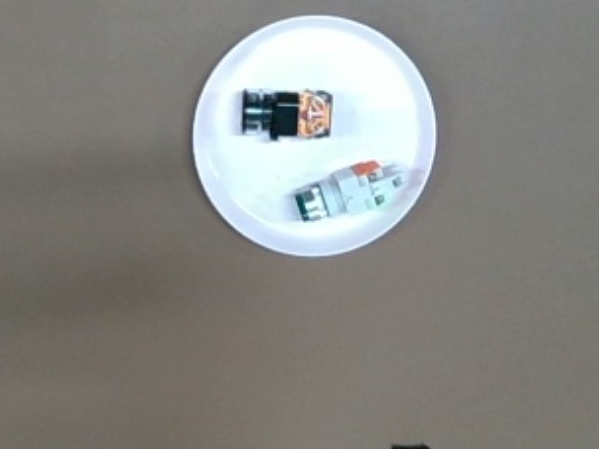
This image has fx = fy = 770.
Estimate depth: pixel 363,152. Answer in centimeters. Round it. 60 cm.
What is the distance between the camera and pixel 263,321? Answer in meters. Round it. 0.63 m.
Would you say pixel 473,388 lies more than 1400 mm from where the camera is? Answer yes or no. No.
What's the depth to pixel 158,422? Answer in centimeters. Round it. 65 cm.
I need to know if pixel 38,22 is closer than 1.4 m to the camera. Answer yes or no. Yes.
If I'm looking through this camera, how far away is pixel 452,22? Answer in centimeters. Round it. 59 cm.
